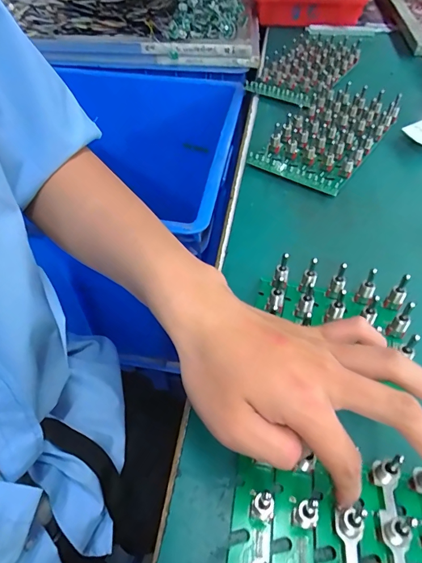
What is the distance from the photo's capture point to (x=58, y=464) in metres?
0.33

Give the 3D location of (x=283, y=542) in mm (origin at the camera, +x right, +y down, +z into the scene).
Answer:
(44, 159, 218)

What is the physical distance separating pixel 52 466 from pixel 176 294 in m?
0.23

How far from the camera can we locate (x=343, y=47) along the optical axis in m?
0.68

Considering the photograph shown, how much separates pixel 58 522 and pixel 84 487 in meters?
0.03

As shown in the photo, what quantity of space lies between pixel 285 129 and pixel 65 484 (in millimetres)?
494

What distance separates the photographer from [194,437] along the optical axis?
262 mm

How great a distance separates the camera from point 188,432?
0.871ft

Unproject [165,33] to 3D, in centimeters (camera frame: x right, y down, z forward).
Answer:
(-8.7, -48.1, 69.6)

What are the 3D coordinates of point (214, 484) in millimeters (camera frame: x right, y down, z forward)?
(2, 137, 242)

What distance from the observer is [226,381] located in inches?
7.61

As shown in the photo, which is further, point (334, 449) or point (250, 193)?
point (250, 193)

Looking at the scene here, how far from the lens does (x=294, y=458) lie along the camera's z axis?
191mm

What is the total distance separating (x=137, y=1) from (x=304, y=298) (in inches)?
31.70

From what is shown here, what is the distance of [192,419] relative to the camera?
270 millimetres

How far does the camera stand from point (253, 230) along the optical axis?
468mm

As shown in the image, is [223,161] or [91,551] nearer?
[91,551]

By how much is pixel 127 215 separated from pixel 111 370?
0.22m

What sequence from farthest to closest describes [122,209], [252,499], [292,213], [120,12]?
[120,12]
[292,213]
[122,209]
[252,499]

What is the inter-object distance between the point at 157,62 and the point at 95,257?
2.026 feet

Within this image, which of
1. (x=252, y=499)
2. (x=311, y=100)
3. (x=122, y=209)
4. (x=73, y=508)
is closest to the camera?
(x=252, y=499)

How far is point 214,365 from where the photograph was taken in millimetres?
201
